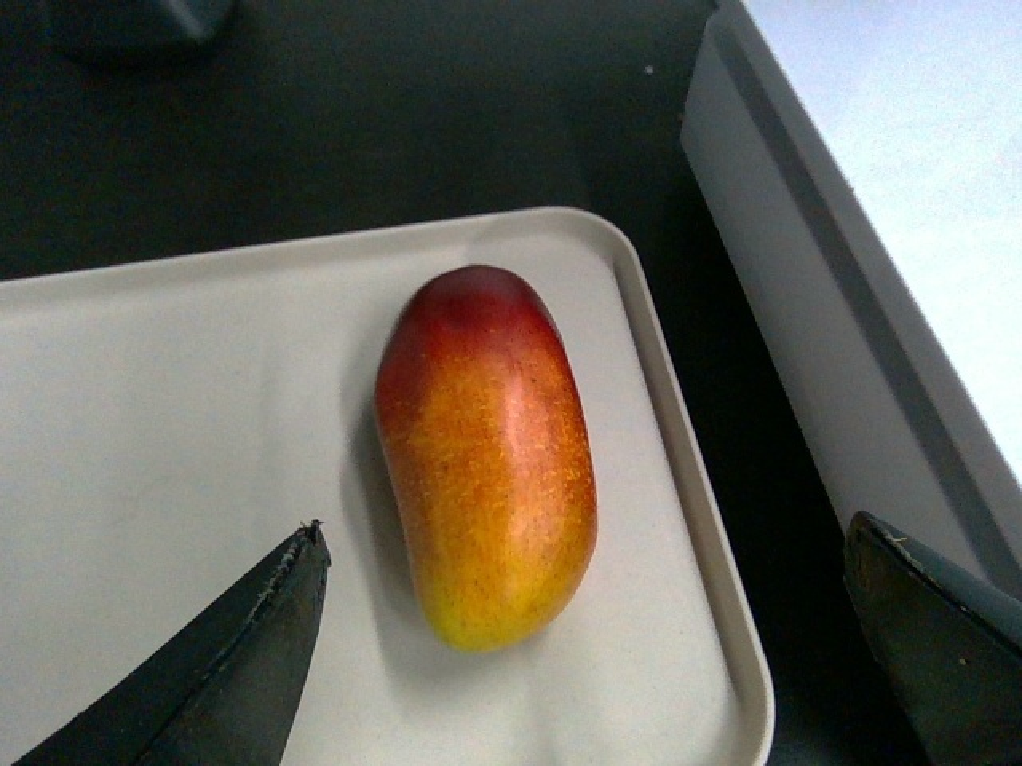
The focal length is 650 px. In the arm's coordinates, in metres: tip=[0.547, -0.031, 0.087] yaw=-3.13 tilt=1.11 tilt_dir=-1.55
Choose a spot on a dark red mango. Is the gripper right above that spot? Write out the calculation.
Dark red mango: pixel (487, 455)
Going straight down, the gripper lands at: (571, 668)
Offset right in the image ≈ -0.021 m
Offset up in the image ≈ 0.042 m
Image right, in the arm's axes = (cos(yaw), sin(yaw)) = (cos(-3.13), sin(-3.13)) = (-1.000, -0.012)
Image up, in the arm's axes = (-sin(yaw), cos(yaw)) = (0.012, -1.000)
Move = offset right × image right + offset up × image up = -0.021 × (-1.000, -0.012) + 0.042 × (0.012, -1.000) = (0.022, -0.042) m
New position = tip + move = (0.547, -0.031) + (0.022, -0.042) = (0.569, -0.073) m
Length of the move = √(0.022² + (-0.042)²) = 0.047 m
Lined up (within 0.02 m)? 0.047 ≥ 0.02, so no
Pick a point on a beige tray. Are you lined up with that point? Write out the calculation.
Beige tray: pixel (194, 415)
Going straight down, the gripper lands at: (571, 668)
Offset right in the image ≈ -0.132 m
Offset up in the image ≈ 0.089 m
Image right, in the arm's axes = (cos(yaw), sin(yaw)) = (cos(-3.13), sin(-3.13)) = (-1.000, -0.012)
Image up, in the arm's axes = (-sin(yaw), cos(yaw)) = (0.012, -1.000)
Move = offset right × image right + offset up × image up = -0.132 × (-1.000, -0.012) + 0.089 × (0.012, -1.000) = (0.133, -0.087) m
New position = tip + move = (0.547, -0.031) + (0.133, -0.087) = (0.680, -0.118) m
Length of the move = √(0.133² + (-0.087)²) = 0.159 m
Lined up (within 0.02 m)? 0.159 ≥ 0.02, so no
